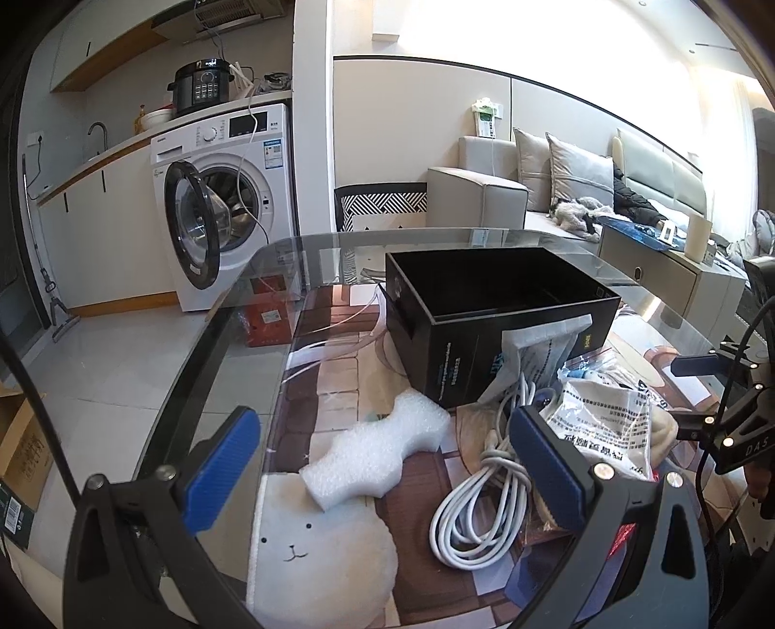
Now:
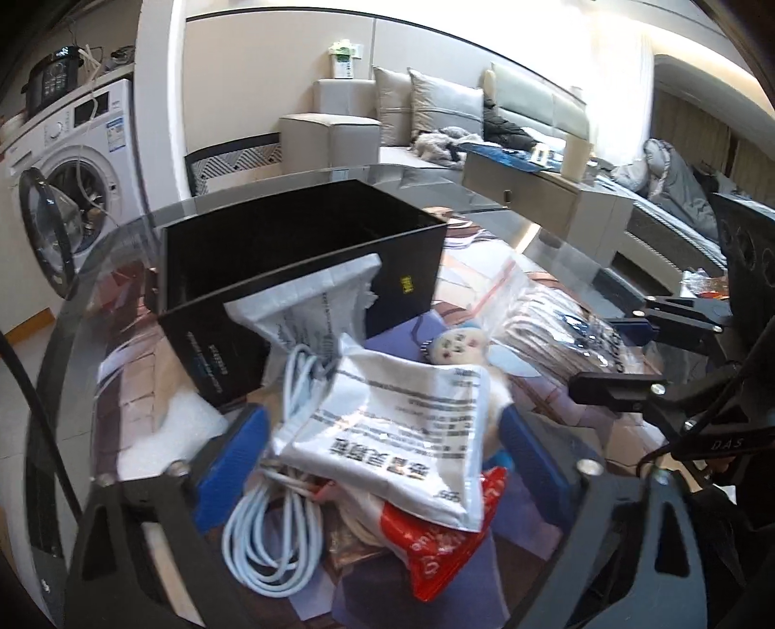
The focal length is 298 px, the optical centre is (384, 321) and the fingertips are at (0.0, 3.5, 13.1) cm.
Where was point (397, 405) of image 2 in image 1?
[602, 415]
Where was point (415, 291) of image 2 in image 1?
[589, 347]
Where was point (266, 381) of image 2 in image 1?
[481, 399]
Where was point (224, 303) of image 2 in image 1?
[504, 330]
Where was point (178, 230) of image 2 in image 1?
[409, 256]
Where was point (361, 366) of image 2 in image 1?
[578, 389]
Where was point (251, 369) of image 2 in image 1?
[470, 387]
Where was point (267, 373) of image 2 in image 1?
[486, 392]
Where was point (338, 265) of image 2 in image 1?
[571, 319]
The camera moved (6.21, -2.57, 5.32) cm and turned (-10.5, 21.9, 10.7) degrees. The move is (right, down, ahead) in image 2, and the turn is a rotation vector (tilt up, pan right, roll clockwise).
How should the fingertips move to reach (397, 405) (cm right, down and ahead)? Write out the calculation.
In image 1: (602, 415)
Lens distortion: too large to triangulate
Depth by eye ≈ 11.0 cm
Right of the camera = (x − centre x) × depth / focal length = (397 − 384) × 11.0 / 298 = 0.5 cm
Down from the camera = (y − centre y) × depth / focal length = (405 − 321) × 11.0 / 298 = 3.1 cm
From the fingertips = (right, down, depth) − fingertips = (0.5, 3.1, 11.0) − (0.0, 3.5, 13.1) = (0.5, -0.4, -2.1) cm
If I closed now, would that point be between the fingertips? yes
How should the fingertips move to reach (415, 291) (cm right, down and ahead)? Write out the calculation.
In image 1: (589, 347)
Lens distortion: too large to triangulate
Depth by eye ≈ 20.4 cm
Right of the camera = (x − centre x) × depth / focal length = (415 − 384) × 20.4 / 298 = 2.1 cm
Down from the camera = (y − centre y) × depth / focal length = (291 − 321) × 20.4 / 298 = -2.1 cm
From the fingertips = (right, down, depth) − fingertips = (2.1, -2.1, 20.4) − (0.0, 3.5, 13.1) = (2.1, -5.6, 7.3) cm
If I closed now, would that point be between the fingertips? no
